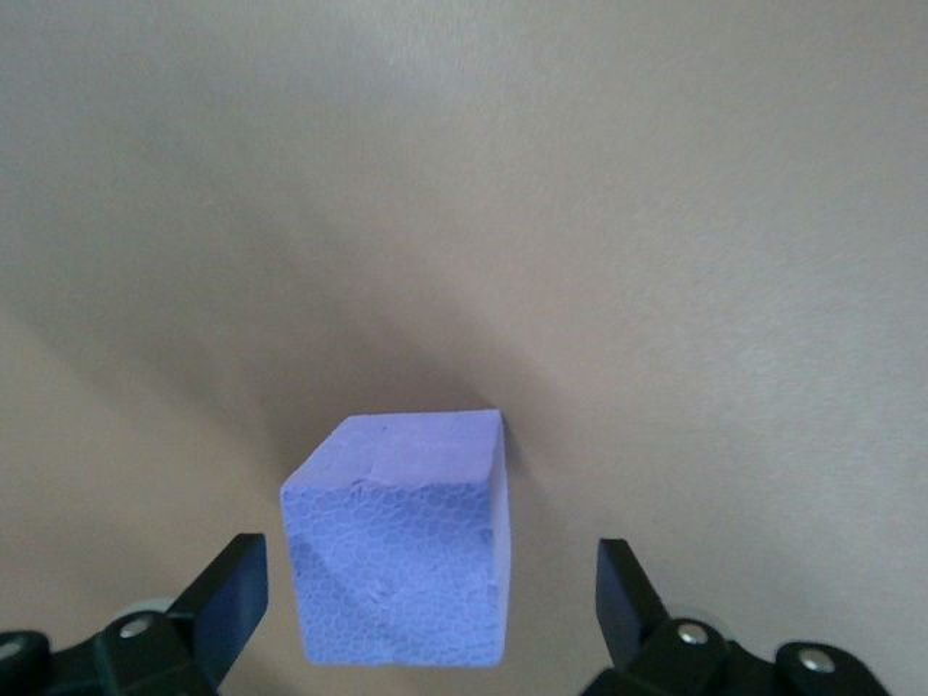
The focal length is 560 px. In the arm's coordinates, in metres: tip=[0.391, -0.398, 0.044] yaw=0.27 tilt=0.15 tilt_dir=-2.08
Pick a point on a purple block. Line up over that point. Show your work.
Purple block: at (398, 506)
Where the gripper would land: (433, 566)
Error right in the image ≈ -0.006 m
Error up in the image ≈ 0.027 m
Image right, in the arm's axes = (cos(yaw), sin(yaw)) = (cos(0.27), sin(0.27)) = (0.964, 0.267)
Image up, in the arm's axes = (-sin(yaw), cos(yaw)) = (-0.267, 0.964)
Move = error right × image right + error up × image up = -0.006 × (0.964, 0.267) + 0.027 × (-0.267, 0.964) = (-0.013, 0.024) m
Goal = tip + move = (0.391, -0.398) + (-0.013, 0.024) = (0.378, -0.374) m
Distance to move = √((-0.013)² + 0.024²) = 0.027 m
Already lined up (within 0.02 m)? 0.027 ≥ 0.02, so no
